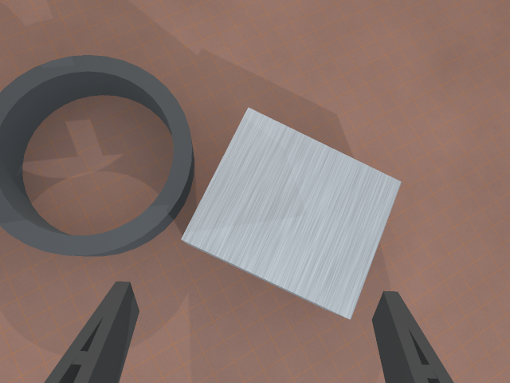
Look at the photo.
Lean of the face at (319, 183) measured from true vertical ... 90°
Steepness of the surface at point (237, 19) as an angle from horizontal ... 0°
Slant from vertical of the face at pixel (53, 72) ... 89°
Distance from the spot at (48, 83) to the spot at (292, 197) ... 0.12 m
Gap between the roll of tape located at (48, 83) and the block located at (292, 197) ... 0.01 m
